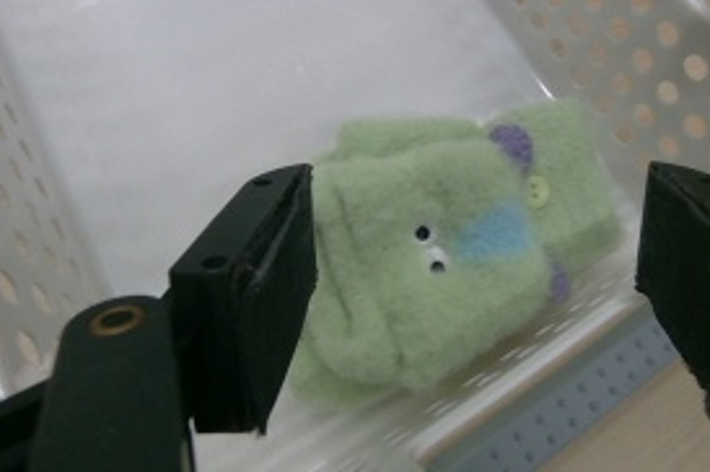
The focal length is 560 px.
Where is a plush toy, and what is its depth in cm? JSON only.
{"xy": [465, 206], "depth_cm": 17.1}
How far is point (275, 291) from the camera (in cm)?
8.0
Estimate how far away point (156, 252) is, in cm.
20.0
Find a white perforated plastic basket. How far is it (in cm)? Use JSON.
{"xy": [169, 6], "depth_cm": 24.1}
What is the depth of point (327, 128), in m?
0.231
